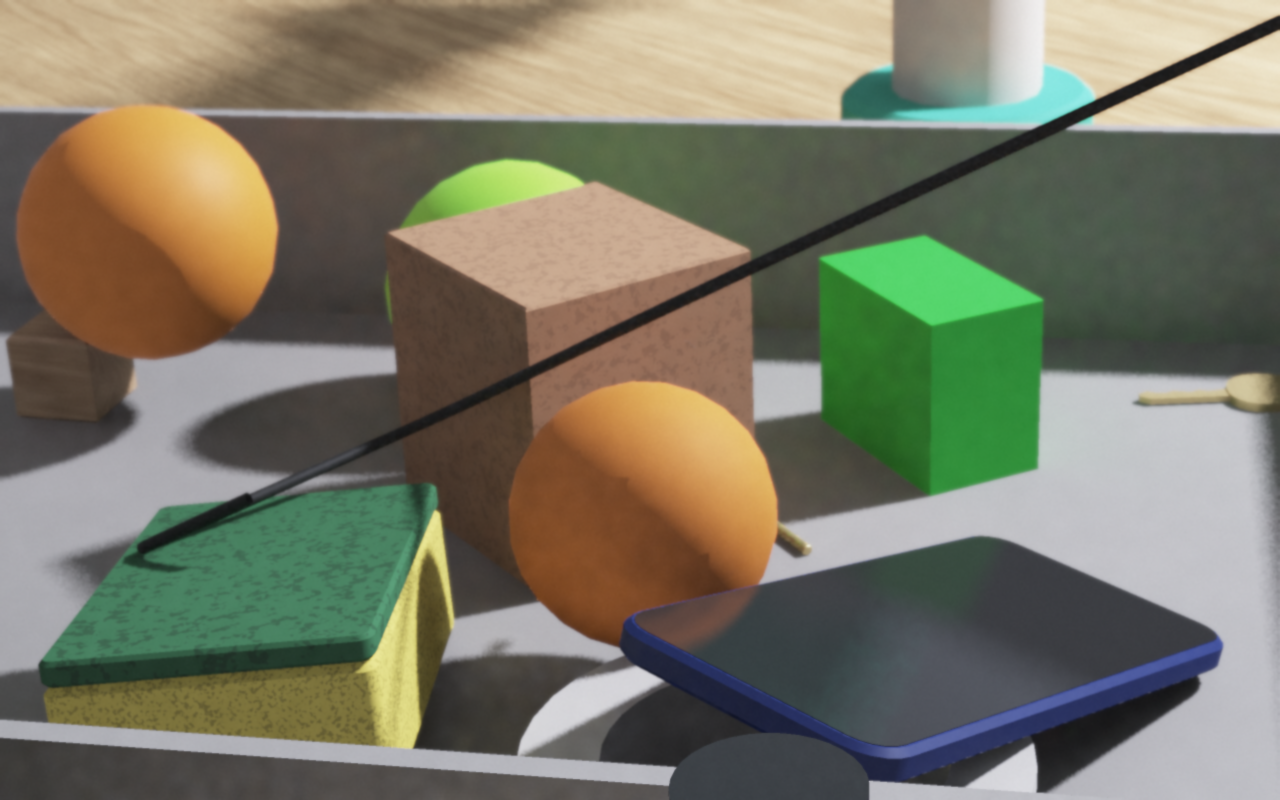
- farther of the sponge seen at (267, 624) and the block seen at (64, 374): block
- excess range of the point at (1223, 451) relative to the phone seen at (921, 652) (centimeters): 17.7
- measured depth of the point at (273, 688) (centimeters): 49.6
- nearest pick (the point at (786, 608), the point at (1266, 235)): point at (786, 608)
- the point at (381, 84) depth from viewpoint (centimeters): 111.6
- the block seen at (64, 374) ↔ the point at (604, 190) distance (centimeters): 19.1
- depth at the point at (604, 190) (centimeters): 68.1
